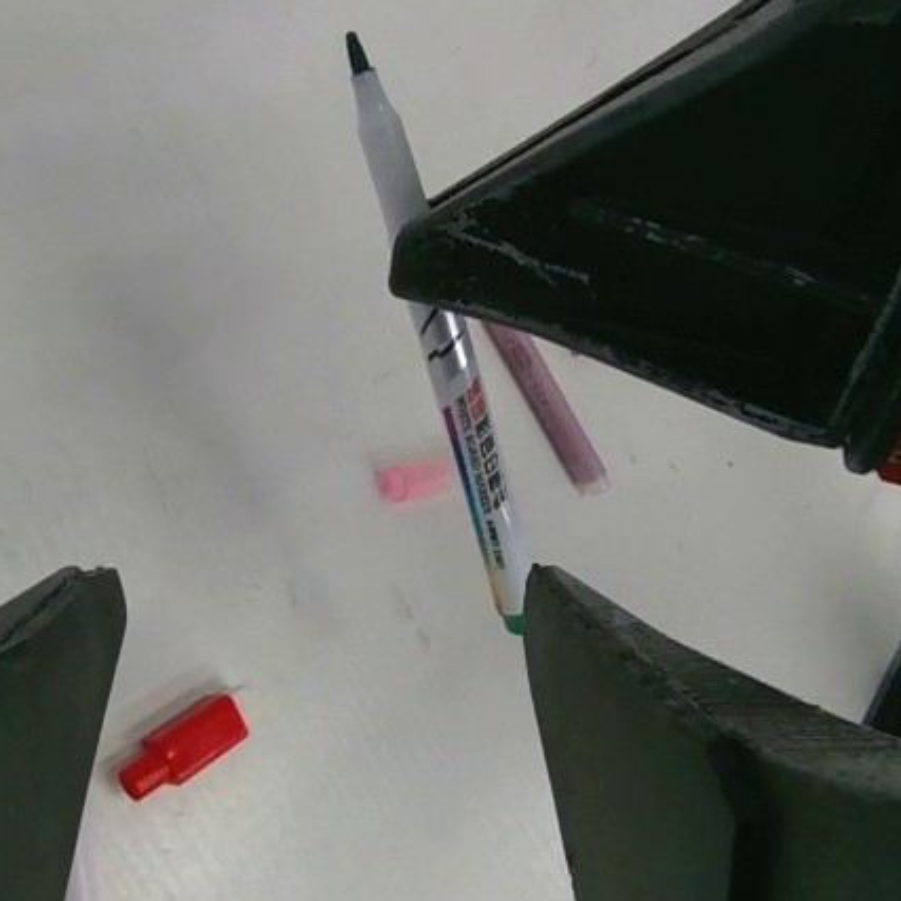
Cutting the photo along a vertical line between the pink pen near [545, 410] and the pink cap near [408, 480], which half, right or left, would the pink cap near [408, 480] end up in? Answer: left
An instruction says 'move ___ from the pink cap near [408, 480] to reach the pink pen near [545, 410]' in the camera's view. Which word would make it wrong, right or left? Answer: left
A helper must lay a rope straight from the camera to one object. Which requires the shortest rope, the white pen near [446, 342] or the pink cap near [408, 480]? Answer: the white pen
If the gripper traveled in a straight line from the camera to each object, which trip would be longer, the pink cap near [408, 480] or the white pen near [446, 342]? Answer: the pink cap
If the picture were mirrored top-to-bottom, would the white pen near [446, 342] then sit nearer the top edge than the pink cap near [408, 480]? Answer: no
